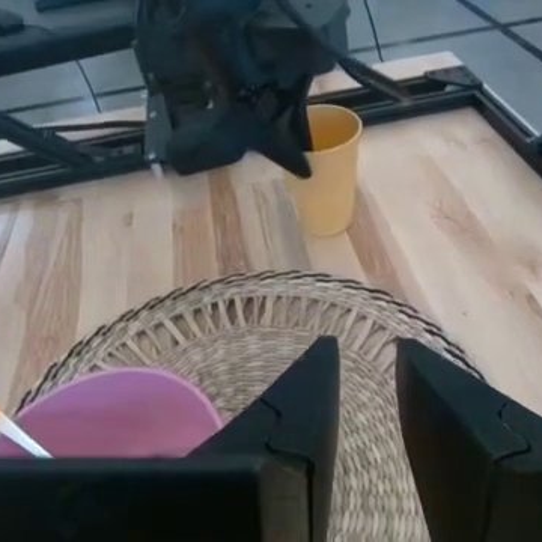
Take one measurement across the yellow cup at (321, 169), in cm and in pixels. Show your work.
True size ≈ 12.1 cm
Endpoints: (315, 235), (328, 105)
Size in pixels = sqrt((328 - 315)^2 + (235 - 105)^2) = 131 px
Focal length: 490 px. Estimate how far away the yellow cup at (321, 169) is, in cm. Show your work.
Depth = focal length * true size / size in pixels = 490 * 12.1 / 131 = 45.3 cm
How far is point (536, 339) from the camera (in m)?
0.382
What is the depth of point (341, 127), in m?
0.446
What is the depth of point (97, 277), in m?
0.475
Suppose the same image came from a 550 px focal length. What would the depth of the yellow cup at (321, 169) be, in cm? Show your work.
Depth = focal length * true size / size in pixels = 550 * 12.1 / 131 = 50.8 cm
